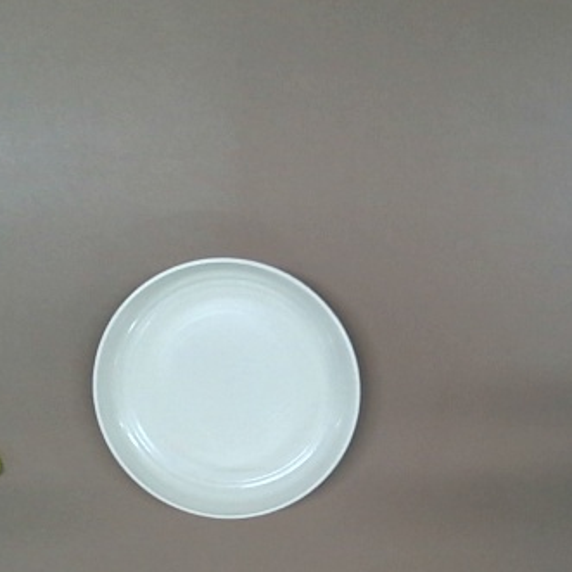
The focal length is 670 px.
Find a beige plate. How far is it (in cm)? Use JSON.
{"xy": [228, 387], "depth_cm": 51.7}
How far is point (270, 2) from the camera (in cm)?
46.4
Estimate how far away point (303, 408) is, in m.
0.52
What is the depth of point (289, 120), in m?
0.48
